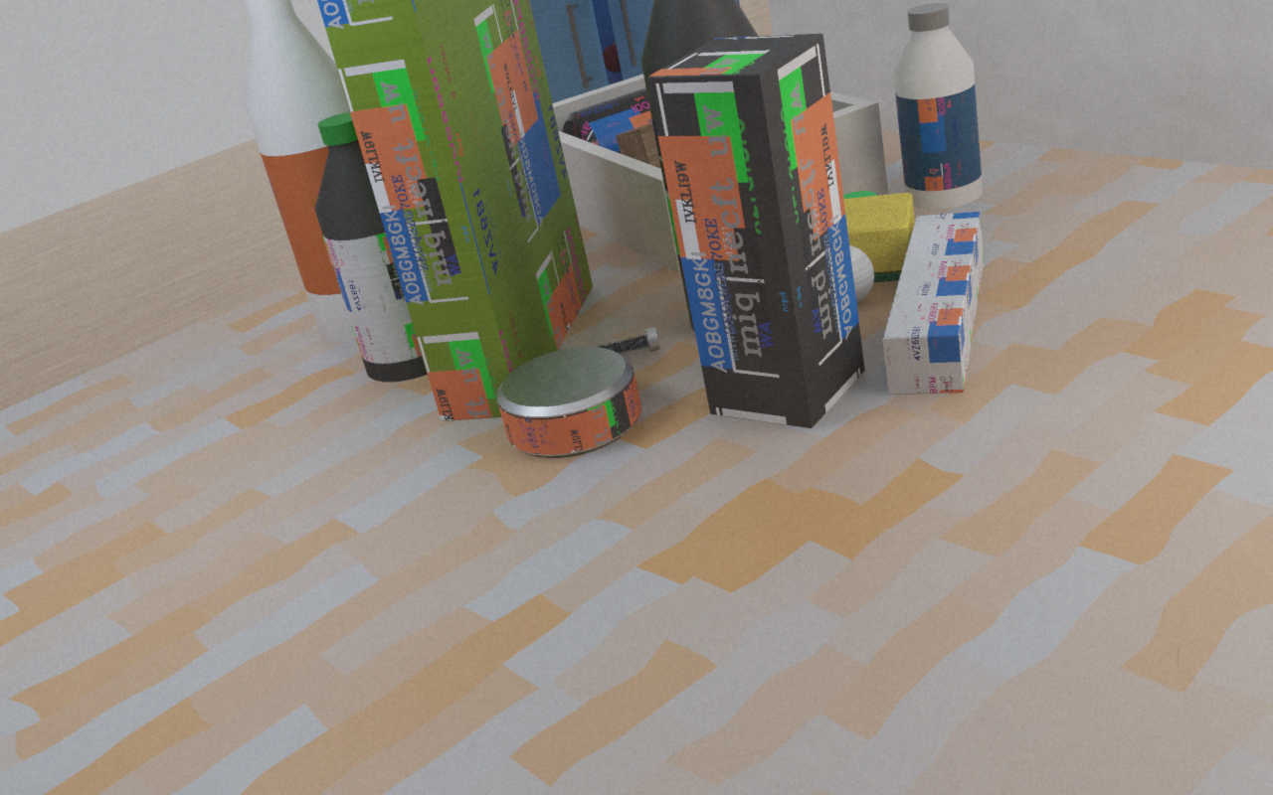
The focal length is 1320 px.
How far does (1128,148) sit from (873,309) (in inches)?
19.69

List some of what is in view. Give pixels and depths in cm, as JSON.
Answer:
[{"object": "bottle", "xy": [937, 113], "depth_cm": 98.3}, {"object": "box", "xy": [761, 225], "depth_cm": 70.7}]

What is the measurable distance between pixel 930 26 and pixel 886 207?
14.8 cm

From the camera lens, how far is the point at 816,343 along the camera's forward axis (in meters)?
0.75

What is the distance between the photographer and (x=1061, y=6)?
1.22 m

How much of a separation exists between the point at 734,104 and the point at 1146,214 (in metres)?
0.40

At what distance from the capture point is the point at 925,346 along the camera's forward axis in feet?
2.47

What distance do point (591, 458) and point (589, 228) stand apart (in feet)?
1.31

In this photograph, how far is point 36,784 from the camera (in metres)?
0.60

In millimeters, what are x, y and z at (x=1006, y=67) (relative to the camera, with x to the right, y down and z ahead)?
(365, -325, 1297)

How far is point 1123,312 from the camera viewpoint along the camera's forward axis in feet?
2.66

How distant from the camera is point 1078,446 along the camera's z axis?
2.257 feet

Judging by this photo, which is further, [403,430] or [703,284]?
[403,430]

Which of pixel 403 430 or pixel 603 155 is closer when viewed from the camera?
pixel 403 430

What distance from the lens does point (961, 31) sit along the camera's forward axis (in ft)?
4.32

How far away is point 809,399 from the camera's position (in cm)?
74.9

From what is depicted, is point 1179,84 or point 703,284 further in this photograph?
point 1179,84

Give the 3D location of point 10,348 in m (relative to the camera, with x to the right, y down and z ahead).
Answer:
(-1.789, -0.141, 3.765)
